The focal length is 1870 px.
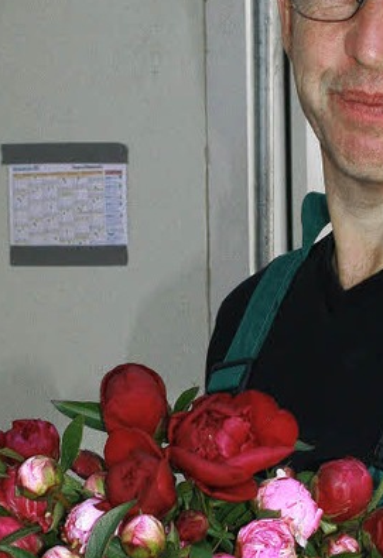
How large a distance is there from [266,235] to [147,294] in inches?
18.3

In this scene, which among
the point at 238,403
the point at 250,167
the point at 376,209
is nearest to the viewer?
the point at 238,403

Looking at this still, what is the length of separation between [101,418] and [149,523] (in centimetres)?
20

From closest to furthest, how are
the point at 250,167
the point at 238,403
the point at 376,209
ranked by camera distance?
the point at 238,403 < the point at 376,209 < the point at 250,167

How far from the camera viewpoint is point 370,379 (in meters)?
1.80

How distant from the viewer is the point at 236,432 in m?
1.37

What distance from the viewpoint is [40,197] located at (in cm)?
639

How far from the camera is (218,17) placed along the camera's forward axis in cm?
621

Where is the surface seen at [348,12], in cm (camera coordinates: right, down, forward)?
(16, -26, 189)

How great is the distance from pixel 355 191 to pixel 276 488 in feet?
1.84

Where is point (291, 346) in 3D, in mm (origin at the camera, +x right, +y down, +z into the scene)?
(104, 70, 1943)

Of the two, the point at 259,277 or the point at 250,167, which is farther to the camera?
the point at 250,167

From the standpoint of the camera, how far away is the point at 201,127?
245 inches

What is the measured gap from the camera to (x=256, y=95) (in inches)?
242

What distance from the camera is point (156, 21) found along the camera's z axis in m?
6.30

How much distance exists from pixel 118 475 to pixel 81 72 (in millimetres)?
5068

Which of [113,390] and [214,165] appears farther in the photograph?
[214,165]

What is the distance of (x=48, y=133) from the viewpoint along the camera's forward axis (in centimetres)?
638

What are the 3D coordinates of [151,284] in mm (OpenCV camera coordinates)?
(-132, 19, 6271)

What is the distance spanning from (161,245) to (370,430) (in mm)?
4519

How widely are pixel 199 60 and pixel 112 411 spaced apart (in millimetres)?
4861

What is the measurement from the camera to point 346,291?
1929 mm

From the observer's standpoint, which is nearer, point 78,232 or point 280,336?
point 280,336
